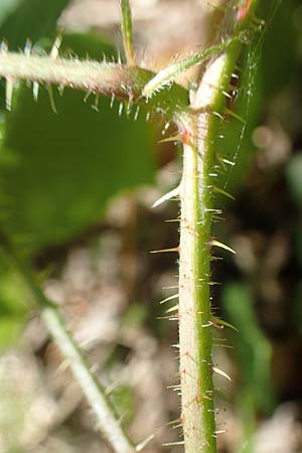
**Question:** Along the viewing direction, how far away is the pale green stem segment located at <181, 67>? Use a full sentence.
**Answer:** The pale green stem segment located at <181, 67> sits 15.8 cm from the camera.

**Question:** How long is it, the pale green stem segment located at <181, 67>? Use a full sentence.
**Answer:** Taking its longest dimension, the pale green stem segment located at <181, 67> measures about 1.4 cm.

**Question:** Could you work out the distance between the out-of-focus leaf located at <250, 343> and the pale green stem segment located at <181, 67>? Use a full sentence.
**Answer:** The out-of-focus leaf located at <250, 343> and the pale green stem segment located at <181, 67> sit about 11.0 cm from each other.

